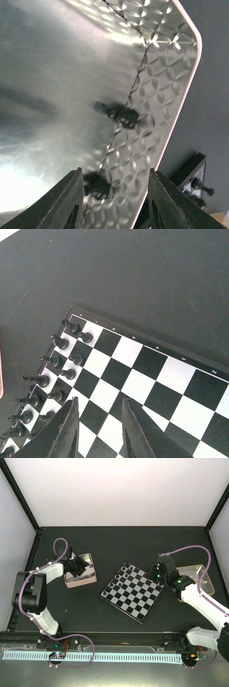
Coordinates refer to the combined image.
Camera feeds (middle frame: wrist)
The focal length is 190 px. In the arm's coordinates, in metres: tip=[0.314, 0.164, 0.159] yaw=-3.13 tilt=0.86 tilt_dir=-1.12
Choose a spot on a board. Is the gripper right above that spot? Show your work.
Board: pixel (149, 372)
Going straight down, the gripper lands at: (152, 405)
Error right in the image ≈ -0.001 m
Error up in the image ≈ 0.037 m
Image right, in the arm's axes = (cos(yaw), sin(yaw)) = (cos(-3.13), sin(-3.13)) = (-1.000, -0.012)
Image up, in the arm's axes = (-sin(yaw), cos(yaw)) = (0.012, -1.000)
Move = error right * image right + error up * image up = -0.001 * (-1.000, -0.012) + 0.037 * (0.012, -1.000) = (0.001, -0.037) m
Target = tip + move = (0.314, 0.164) + (0.001, -0.037) = (0.315, 0.127) m
Distance to move = sqrt(0.001^2 + (-0.037)^2) = 0.037 m
Lined up (within 0.02 m)? 0.037 >= 0.02, so no
